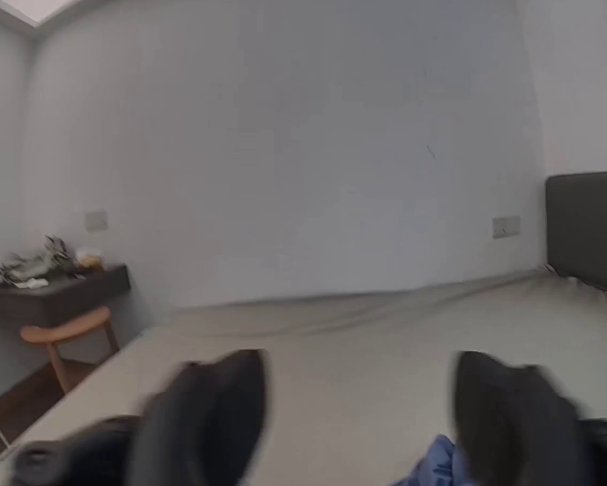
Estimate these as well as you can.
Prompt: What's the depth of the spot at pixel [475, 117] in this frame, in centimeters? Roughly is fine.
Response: Around 126 cm.

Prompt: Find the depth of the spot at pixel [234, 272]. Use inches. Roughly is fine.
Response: Its depth is about 58 in.

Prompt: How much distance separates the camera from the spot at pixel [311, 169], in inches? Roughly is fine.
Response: Somewhere near 54 in.

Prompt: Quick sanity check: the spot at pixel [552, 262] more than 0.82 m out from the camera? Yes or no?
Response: yes

